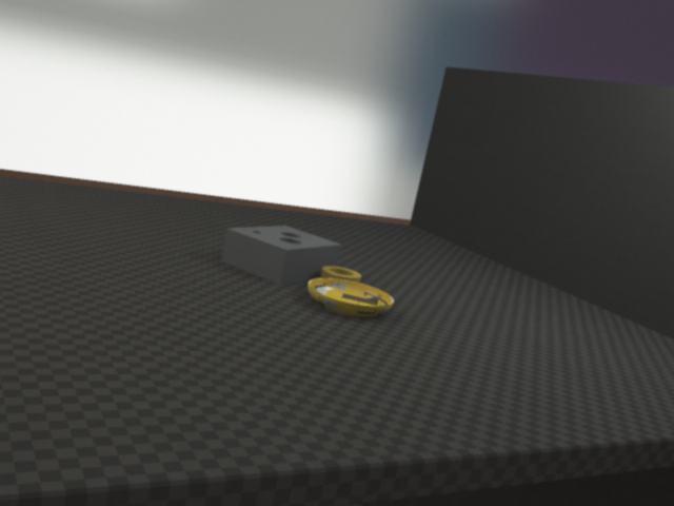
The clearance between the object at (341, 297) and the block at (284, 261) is 3.9 cm.
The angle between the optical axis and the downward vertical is 78 deg.
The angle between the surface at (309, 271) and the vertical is 0 deg.
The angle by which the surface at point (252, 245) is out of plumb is 0 deg.
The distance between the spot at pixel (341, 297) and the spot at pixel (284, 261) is 8.2 cm.
